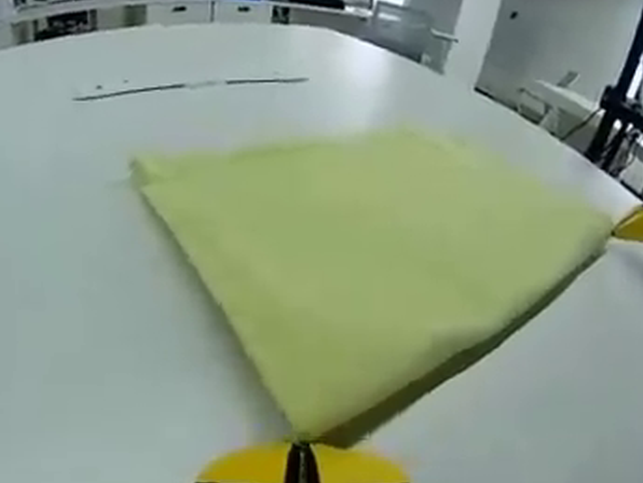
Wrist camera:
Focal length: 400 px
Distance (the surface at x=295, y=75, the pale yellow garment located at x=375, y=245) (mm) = 381
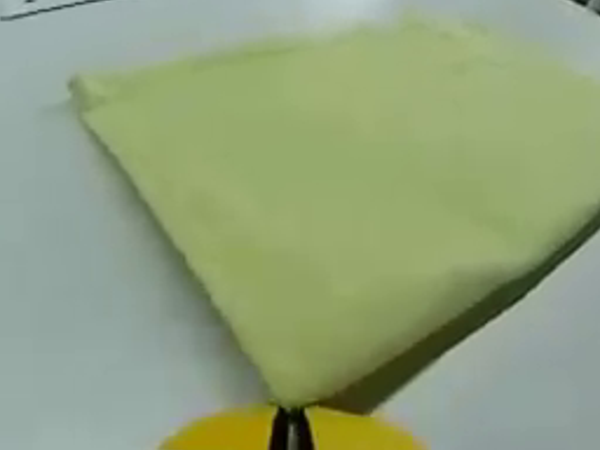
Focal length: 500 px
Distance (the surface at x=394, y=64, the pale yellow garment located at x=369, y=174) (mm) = 129
